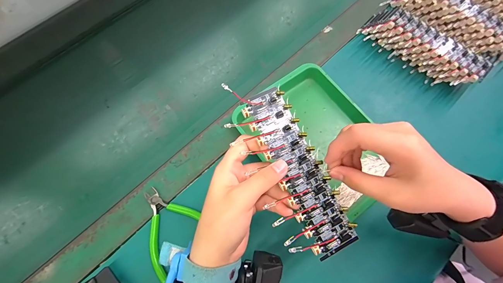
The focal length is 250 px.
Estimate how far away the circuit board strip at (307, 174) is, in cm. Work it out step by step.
Endpoints: (252, 98), (334, 254)
True size ≈ 16.8 cm
Size in the image = √((334 - 252)² + (254 - 98)²) = 176 px
Distance = focal length × true size / size in the image = 250 × 16.8 / 176 = 23.9 cm
